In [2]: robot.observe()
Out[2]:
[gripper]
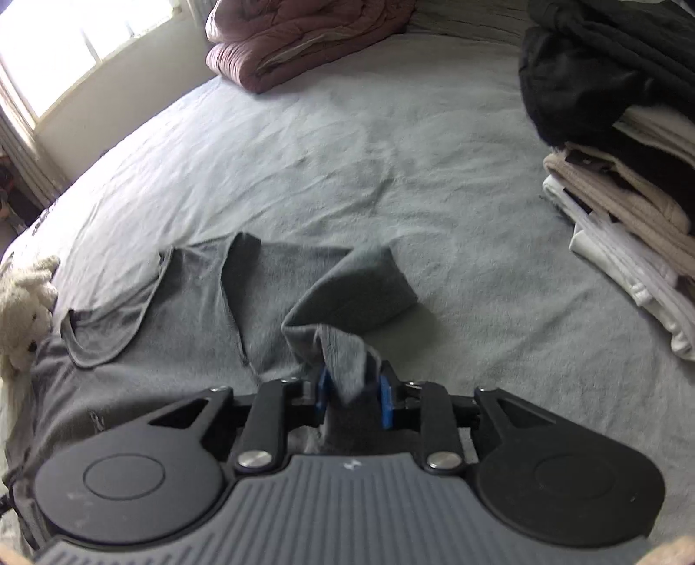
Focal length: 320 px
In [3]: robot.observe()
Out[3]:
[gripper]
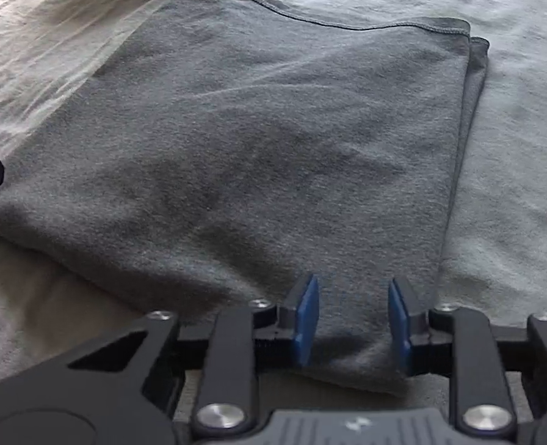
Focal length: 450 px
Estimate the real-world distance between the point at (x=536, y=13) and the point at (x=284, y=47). 29 cm
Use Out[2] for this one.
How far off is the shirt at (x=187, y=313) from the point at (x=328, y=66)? 64 cm
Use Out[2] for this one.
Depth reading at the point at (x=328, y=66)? 61 cm
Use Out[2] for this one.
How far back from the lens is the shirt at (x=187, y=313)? 27 cm
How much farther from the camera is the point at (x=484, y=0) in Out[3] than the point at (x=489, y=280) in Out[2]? 19 cm
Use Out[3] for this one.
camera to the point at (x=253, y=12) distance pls 34 cm
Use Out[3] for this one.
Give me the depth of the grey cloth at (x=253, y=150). 23 cm
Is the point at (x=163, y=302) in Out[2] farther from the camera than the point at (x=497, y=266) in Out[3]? yes
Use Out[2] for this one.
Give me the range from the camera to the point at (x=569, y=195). 18 cm
